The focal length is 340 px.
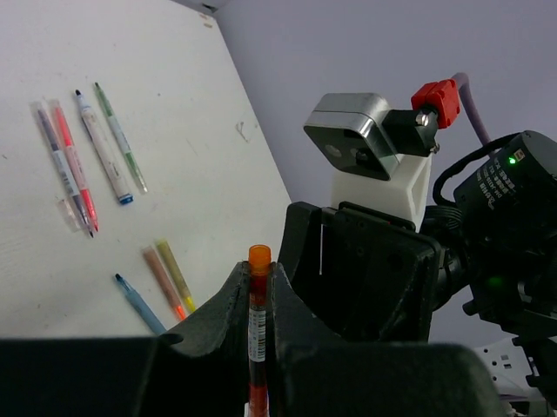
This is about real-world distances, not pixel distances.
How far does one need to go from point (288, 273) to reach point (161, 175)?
0.33 m

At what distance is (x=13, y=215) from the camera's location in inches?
11.52

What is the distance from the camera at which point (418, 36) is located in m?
0.65

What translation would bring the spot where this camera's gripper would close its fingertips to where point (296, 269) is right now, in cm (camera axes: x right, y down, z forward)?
(1.5, 0.9, 4.4)

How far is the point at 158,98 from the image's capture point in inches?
19.77

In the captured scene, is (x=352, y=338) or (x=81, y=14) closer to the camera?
(x=352, y=338)

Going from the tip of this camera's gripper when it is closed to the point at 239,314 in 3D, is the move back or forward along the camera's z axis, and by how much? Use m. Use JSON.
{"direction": "back", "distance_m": 0.057}

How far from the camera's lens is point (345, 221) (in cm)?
18.8

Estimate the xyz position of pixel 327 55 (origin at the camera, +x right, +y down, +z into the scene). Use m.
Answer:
(0.094, -0.335, 0.723)

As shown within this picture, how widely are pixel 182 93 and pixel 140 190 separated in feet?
0.71

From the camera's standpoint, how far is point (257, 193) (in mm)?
664

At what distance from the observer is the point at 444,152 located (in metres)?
0.69

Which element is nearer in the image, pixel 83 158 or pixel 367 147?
pixel 367 147

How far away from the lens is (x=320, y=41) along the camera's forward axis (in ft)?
2.37

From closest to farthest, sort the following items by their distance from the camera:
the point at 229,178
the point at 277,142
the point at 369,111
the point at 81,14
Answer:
the point at 369,111
the point at 81,14
the point at 229,178
the point at 277,142

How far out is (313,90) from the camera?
0.75m

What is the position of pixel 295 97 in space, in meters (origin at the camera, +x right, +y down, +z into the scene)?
(0.026, -0.259, 0.772)

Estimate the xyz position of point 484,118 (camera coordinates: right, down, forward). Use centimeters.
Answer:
(38.4, -17.8, 64.4)

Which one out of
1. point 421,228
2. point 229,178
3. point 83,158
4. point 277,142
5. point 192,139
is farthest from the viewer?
point 277,142

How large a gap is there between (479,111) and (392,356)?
74.1cm

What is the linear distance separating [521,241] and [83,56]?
1.579ft

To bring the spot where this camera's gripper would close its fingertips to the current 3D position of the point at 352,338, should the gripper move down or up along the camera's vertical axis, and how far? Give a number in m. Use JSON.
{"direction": "down", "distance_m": 0.035}

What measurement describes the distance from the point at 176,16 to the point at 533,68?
64.6cm

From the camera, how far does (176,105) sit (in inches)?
20.95

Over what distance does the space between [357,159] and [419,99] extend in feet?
0.13

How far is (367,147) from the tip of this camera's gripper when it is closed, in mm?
72

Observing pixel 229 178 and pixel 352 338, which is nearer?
pixel 352 338
